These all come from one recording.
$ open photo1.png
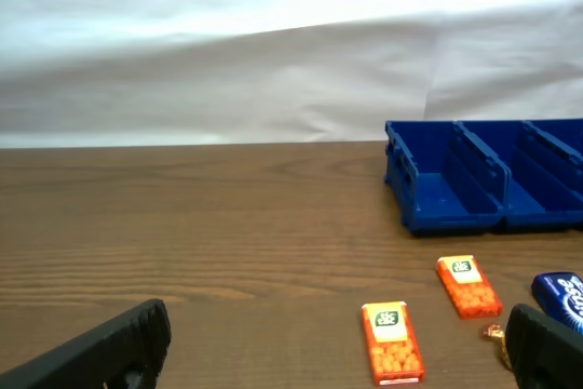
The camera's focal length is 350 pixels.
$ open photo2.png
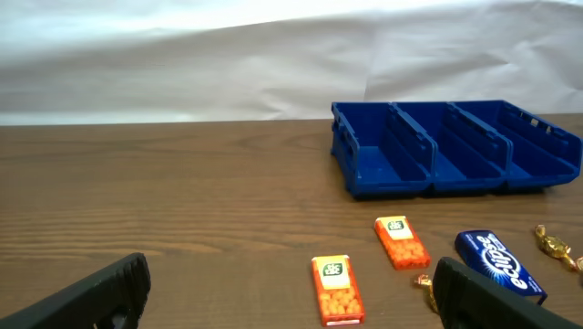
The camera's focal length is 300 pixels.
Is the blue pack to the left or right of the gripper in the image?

Right.

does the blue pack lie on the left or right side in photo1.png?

Right.

